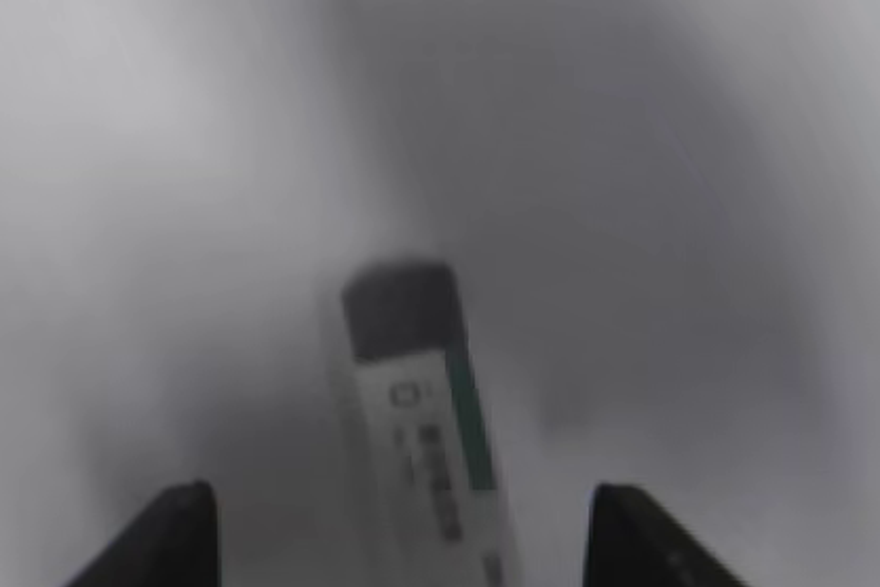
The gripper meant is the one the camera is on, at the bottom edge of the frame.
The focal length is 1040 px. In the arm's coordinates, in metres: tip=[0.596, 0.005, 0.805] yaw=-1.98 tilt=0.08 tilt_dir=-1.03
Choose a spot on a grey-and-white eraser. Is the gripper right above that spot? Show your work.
Grey-and-white eraser: pixel (450, 552)
Where the gripper would land: (389, 474)
Error right in the picture ~ 0.009 m
Error up in the picture ~ -0.013 m
Picture right, in the arm's axes = (cos(yaw), sin(yaw)) = (cos(-1.98), sin(-1.98)) = (-0.398, -0.917)
Picture up, in the arm's axes = (-sin(yaw), cos(yaw)) = (0.917, -0.398)
Move = error right * picture right + error up * picture up = 0.009 * (-0.398, -0.917) + (-0.013) * (0.917, -0.398) = (-0.016, -0.003) m
Target = tip + move = (0.596, 0.005) + (-0.016, -0.003) = (0.580, 0.002) m
Length of the move = sqrt((-0.016)**2 + (-0.003)**2) = 0.016 m
Lined up (within 0.02 m)? 0.016 < 0.02, so yes
